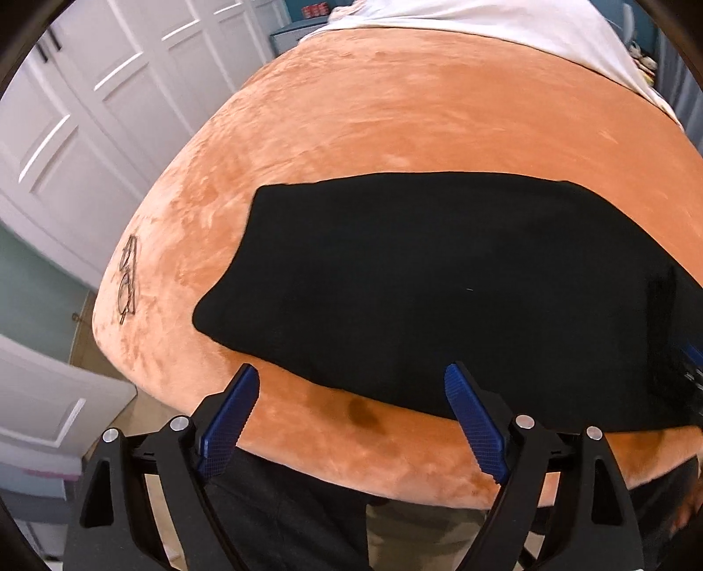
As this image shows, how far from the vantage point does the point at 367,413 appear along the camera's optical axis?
17.5 centimetres

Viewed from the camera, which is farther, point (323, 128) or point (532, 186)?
point (323, 128)

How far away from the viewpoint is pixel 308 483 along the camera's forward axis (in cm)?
21.0

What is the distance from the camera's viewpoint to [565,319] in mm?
158

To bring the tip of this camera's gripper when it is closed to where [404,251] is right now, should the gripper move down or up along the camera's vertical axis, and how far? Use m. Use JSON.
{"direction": "up", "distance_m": 0.069}

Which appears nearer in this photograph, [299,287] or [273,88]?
[299,287]

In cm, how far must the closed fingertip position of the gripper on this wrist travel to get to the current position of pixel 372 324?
6.1

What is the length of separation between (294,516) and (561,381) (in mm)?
225

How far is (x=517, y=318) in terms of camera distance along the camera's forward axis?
0.552 feet

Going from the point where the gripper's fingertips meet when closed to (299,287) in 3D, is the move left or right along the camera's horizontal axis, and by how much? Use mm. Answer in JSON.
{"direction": "left", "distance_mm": 40}

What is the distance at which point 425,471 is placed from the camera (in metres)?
0.154

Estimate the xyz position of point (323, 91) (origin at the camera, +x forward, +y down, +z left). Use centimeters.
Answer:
(38.4, -36.4, 5.2)

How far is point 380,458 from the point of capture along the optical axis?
163 millimetres

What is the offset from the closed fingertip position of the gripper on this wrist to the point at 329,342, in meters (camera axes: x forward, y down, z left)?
(0.058, -0.002, 0.016)

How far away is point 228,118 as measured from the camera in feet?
1.316

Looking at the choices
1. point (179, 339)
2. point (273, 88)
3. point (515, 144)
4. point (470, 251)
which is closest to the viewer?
point (470, 251)

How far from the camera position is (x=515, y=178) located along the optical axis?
21.6 centimetres

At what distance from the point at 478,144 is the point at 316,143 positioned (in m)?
0.203

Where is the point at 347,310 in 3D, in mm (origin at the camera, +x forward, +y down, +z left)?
(195, 11, 4)

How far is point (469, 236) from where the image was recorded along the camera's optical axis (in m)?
0.204

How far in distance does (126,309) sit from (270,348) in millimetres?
226

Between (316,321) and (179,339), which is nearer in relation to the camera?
(316,321)

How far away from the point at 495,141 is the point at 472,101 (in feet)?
0.393

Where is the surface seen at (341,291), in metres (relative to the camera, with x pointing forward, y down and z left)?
(0.202, -0.003, 0.009)

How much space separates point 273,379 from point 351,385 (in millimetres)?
60

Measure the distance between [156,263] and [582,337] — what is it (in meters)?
0.433

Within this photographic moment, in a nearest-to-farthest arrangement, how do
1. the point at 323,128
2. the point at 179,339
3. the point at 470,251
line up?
the point at 470,251, the point at 179,339, the point at 323,128
